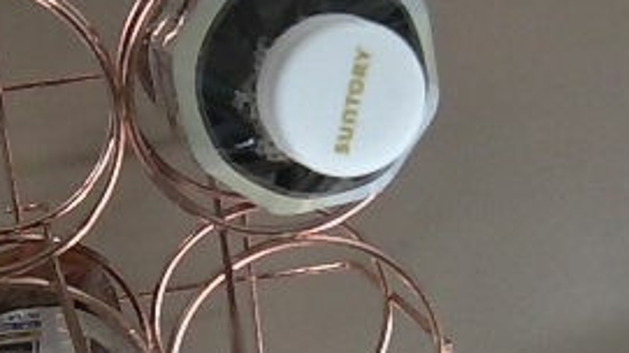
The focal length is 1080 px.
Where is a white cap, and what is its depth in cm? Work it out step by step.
Location: (344, 87)
Endpoints: (258, 95), (425, 95)
Size in the image = 425 - 258 = 167 px
True size ~ 3.6 cm
Distance = focal length * true size / size in the image = 1080 * 3.6 / 167 = 23.3 cm
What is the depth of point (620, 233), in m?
0.530
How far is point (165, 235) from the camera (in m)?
0.504
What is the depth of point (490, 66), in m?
0.496
